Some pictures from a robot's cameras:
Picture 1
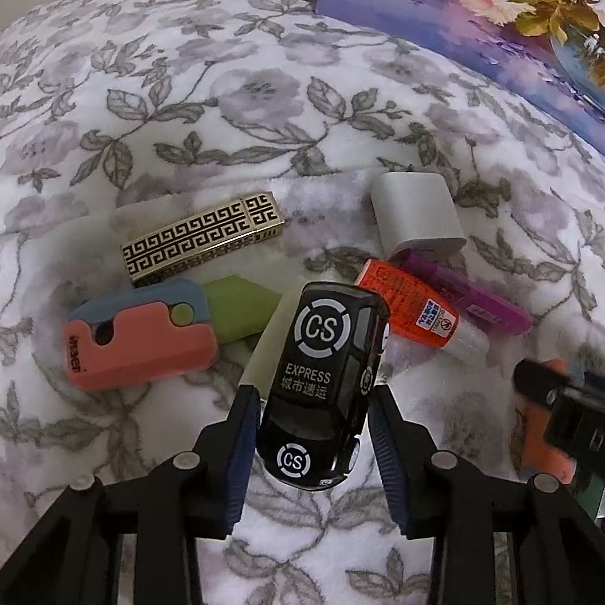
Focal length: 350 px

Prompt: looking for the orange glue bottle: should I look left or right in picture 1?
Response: right

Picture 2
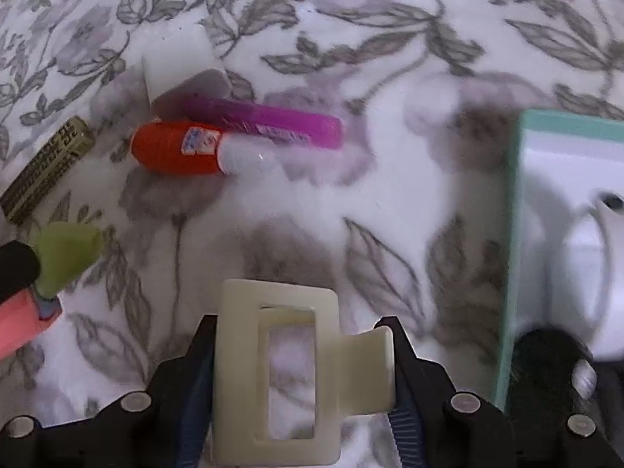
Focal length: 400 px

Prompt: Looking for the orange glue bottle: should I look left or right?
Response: left

